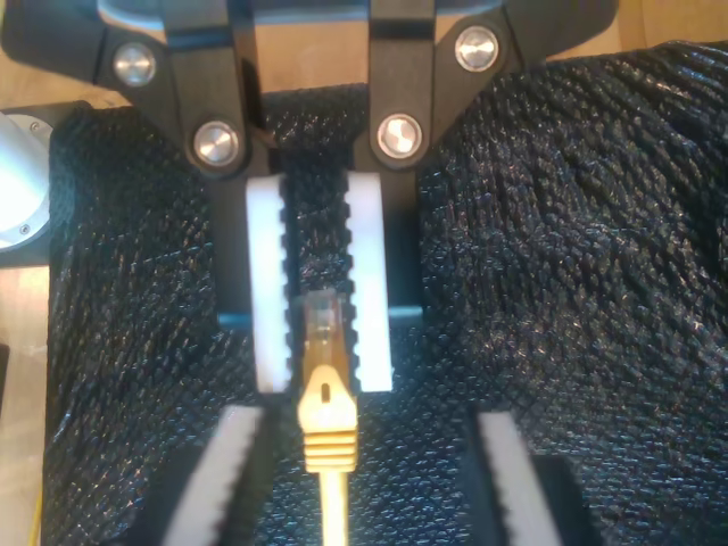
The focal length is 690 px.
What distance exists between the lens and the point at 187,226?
0.490m

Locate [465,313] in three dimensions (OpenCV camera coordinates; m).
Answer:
(0.062, 0.029, 0.458)

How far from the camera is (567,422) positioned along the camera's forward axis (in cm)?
43.9

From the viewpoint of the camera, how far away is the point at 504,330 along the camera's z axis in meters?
0.454

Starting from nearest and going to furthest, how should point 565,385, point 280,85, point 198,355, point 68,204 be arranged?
point 565,385
point 198,355
point 68,204
point 280,85

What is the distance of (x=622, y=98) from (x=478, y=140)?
10.1cm

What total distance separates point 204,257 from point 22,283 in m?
0.218

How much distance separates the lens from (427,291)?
0.462 metres

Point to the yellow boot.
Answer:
(324, 421)

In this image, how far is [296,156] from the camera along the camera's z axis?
48.8 cm

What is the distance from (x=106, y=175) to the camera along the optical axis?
1.658 feet

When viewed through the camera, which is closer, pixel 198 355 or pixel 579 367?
pixel 579 367

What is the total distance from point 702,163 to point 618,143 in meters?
0.055

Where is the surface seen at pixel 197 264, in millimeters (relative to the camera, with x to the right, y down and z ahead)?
(-122, -4, 485)

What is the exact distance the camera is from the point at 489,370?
450 millimetres

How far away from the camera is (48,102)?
64.8cm

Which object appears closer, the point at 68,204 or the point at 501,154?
the point at 501,154

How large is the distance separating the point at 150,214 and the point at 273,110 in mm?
114
